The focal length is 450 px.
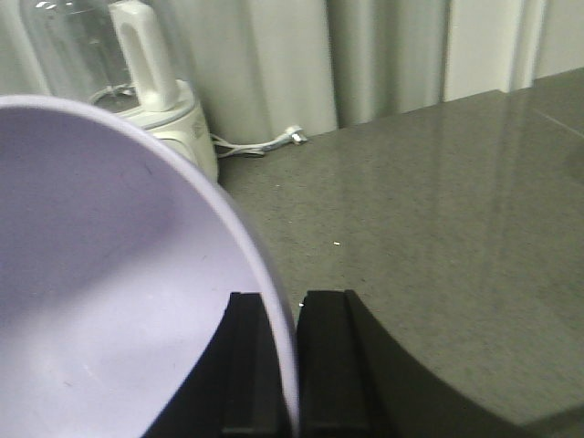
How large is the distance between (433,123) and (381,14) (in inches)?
8.85

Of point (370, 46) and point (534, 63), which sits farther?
point (534, 63)

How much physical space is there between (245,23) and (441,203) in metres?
0.45

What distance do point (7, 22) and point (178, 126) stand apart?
336 millimetres

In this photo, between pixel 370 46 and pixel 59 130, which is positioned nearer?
pixel 59 130

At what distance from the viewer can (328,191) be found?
0.75m

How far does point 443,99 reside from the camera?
939 mm

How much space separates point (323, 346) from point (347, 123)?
2.814 feet

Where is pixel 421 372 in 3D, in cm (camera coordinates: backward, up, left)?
(-8.0, -2.9, -2.2)

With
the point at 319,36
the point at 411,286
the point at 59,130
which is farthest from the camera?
the point at 319,36

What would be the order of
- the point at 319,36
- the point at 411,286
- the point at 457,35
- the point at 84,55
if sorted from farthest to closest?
the point at 457,35, the point at 319,36, the point at 84,55, the point at 411,286

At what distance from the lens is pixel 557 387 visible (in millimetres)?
430

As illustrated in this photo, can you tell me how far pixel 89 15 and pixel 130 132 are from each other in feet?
1.95

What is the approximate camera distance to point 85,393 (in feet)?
0.52

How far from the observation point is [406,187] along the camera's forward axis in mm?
721

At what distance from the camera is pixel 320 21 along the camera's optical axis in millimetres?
791

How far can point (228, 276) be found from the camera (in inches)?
5.53

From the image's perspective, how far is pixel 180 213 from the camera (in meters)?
0.14

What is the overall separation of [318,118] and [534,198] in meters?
0.41

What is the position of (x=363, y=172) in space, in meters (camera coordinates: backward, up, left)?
(-0.776, 0.056, -0.120)

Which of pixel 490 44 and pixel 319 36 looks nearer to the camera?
pixel 319 36

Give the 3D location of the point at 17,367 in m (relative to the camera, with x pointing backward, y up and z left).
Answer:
(-0.155, -0.055, 0.093)

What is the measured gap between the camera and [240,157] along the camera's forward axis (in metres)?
0.88
